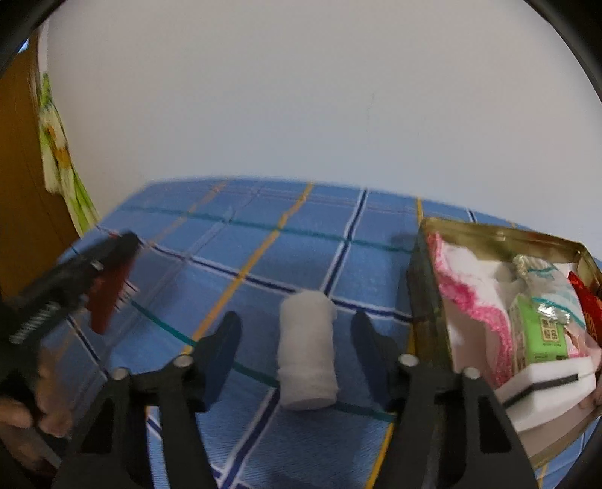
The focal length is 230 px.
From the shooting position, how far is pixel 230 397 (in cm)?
12.2

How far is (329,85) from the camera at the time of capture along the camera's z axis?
22.7 centimetres

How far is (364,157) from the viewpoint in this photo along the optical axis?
27.8 cm

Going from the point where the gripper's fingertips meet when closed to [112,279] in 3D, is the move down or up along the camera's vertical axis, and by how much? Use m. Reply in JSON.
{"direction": "up", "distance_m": 0.021}

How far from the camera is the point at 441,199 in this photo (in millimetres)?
262

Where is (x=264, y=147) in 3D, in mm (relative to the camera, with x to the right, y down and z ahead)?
(-47, -166, 325)

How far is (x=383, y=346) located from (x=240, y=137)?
35.5 centimetres

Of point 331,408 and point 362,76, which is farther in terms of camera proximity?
point 362,76

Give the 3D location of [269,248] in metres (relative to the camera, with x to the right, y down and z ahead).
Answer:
(-0.026, -0.006, 0.228)

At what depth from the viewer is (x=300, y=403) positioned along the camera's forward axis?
0.332ft

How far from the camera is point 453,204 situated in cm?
25.7

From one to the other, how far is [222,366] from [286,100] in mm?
311

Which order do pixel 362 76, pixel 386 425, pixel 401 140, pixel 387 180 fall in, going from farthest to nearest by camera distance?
pixel 387 180
pixel 401 140
pixel 362 76
pixel 386 425

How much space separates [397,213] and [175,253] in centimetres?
26.5

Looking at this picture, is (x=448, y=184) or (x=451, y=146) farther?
(x=448, y=184)

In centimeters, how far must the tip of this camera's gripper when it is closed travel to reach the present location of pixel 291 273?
7.3

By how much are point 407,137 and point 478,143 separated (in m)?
0.10

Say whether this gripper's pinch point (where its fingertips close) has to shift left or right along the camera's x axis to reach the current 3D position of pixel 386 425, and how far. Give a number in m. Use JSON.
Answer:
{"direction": "right", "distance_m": 0.051}

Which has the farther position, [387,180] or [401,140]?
[387,180]

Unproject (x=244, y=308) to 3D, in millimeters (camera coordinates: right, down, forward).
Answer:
(-40, 42, 177)

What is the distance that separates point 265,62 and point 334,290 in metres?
0.30

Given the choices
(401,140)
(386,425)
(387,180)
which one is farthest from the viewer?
(387,180)

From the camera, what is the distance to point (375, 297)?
0.17 meters

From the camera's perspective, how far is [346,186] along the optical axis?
1.008 feet

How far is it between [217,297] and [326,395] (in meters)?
0.13

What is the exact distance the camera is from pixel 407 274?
0.18 metres

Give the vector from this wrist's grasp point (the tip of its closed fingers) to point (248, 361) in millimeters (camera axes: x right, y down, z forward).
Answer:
(-33, 35, 12)
